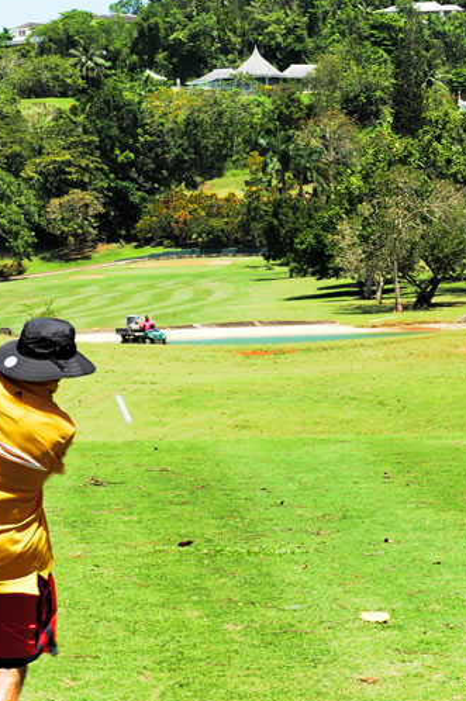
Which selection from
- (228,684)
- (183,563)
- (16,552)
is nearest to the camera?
(16,552)

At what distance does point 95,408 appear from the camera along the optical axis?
3086 centimetres

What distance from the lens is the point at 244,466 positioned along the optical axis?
18281 mm

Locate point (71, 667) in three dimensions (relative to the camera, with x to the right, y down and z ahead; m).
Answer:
(-1.16, 2.28, 8.44)

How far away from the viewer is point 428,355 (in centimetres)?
4292

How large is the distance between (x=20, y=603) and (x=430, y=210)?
70100 mm

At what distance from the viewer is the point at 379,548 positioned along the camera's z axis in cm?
1213

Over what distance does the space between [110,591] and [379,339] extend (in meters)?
41.9

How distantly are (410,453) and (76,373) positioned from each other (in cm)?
1358

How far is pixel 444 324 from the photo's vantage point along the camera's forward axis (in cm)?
6308

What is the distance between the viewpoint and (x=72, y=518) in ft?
46.0

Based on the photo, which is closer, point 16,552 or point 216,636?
point 16,552

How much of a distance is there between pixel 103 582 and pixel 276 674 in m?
3.04

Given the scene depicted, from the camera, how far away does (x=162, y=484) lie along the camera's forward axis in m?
16.5

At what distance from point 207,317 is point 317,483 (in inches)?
2438

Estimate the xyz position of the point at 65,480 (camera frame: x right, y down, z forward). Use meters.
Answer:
(-2.41, 1.88, 16.95)

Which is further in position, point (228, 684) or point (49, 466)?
point (228, 684)

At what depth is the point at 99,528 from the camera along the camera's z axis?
13421mm

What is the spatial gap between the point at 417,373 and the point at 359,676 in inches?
1166

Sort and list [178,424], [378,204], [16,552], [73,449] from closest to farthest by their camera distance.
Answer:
[16,552]
[73,449]
[178,424]
[378,204]

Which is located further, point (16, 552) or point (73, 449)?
point (73, 449)

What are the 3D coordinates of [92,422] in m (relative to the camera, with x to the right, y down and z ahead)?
(-3.39, 1.75, 28.32)

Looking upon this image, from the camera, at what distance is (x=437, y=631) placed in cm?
922
